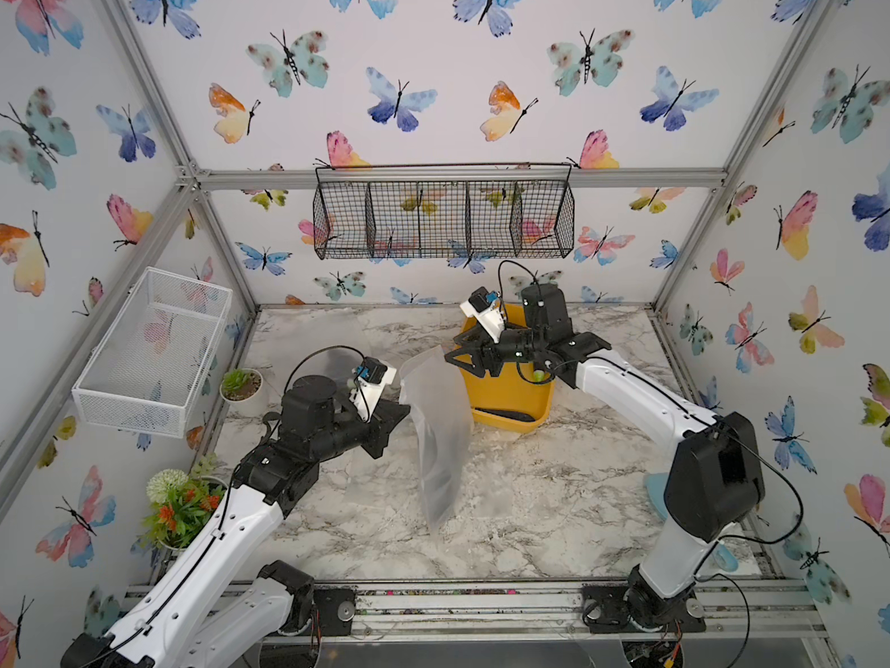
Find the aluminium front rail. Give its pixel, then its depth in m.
(536, 612), 0.764 m
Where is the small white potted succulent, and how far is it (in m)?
(239, 388), 0.947 m
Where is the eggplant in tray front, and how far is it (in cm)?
(515, 416), 96.1 cm
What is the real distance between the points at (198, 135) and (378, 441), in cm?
76.1
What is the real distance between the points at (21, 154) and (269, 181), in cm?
42.0
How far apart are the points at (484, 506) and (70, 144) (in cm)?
96.2
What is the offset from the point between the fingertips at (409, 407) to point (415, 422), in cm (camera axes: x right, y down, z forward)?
1.1, 2.5, 0.1
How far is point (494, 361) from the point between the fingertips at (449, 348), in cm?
10.7
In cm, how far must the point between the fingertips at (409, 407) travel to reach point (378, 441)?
11.0
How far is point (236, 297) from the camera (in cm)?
119.8
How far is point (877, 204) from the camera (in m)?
0.647
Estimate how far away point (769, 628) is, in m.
0.746
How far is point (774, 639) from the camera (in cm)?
74.0
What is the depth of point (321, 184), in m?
0.942
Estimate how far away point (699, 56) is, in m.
0.790
